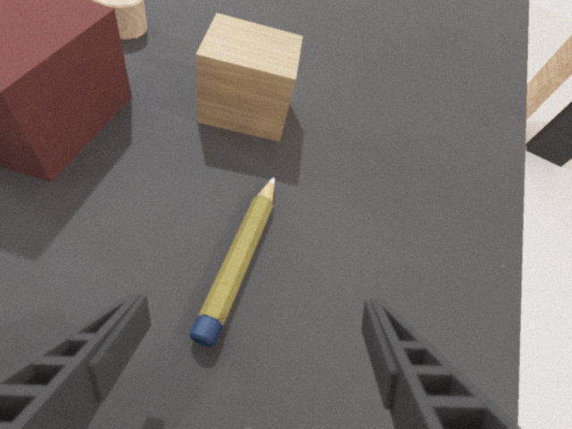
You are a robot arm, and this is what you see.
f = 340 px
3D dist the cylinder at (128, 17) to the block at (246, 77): 11.2cm.
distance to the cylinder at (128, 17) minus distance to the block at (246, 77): 4.7cm.
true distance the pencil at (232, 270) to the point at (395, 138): 15.3cm.
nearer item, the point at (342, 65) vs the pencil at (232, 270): The pencil at (232, 270).
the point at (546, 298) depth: 133.8cm.
